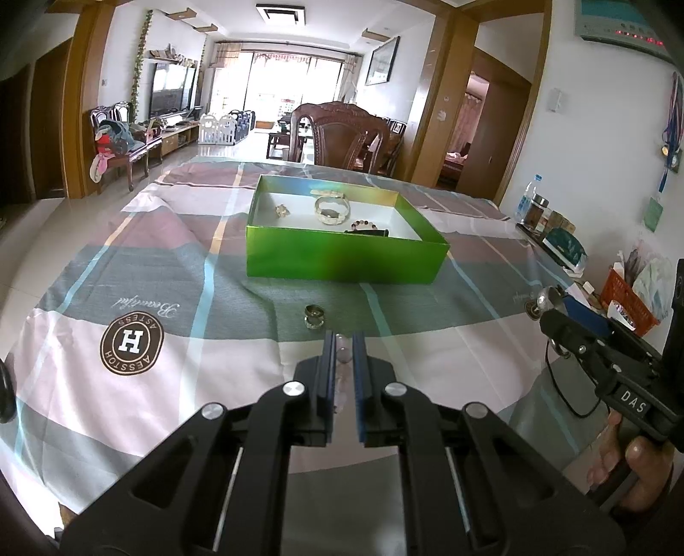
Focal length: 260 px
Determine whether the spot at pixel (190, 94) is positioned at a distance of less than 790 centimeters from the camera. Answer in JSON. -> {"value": true}
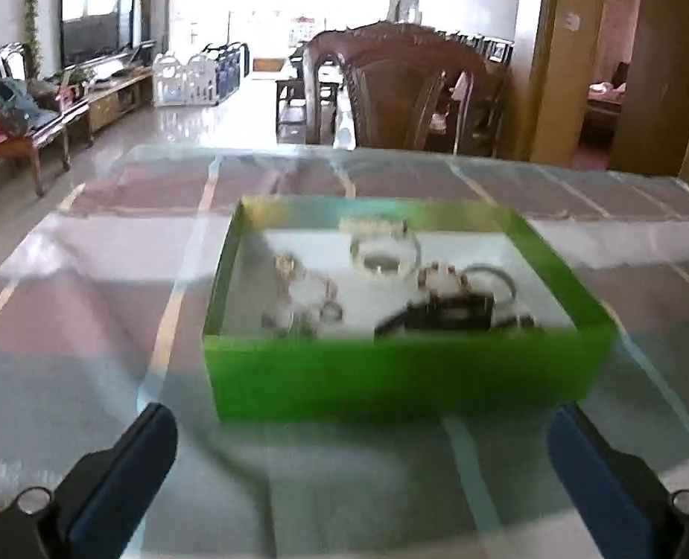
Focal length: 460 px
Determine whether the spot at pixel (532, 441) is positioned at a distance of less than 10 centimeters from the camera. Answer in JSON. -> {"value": false}
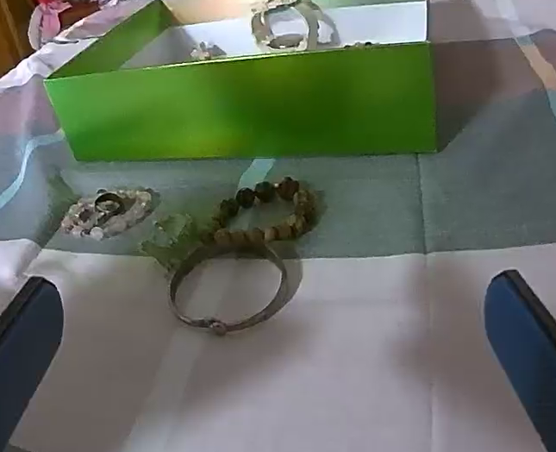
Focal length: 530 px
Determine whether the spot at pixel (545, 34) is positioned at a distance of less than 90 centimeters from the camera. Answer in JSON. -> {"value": true}
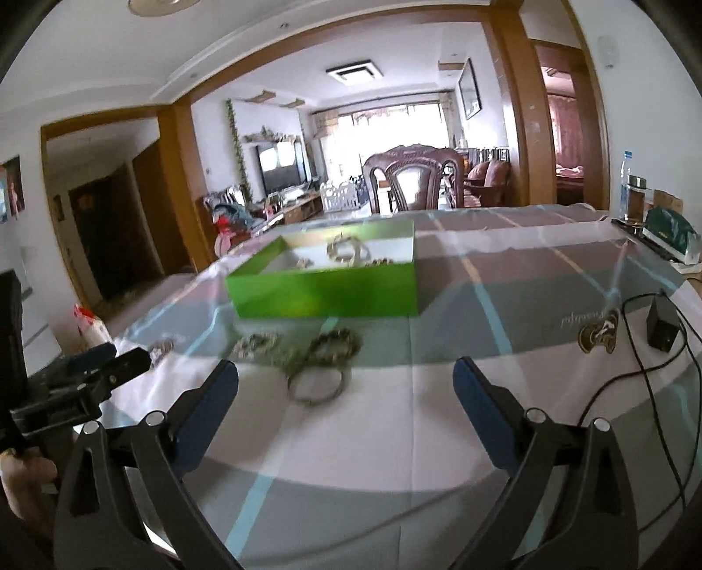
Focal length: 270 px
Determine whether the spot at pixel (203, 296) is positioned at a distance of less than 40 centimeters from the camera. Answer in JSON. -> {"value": false}
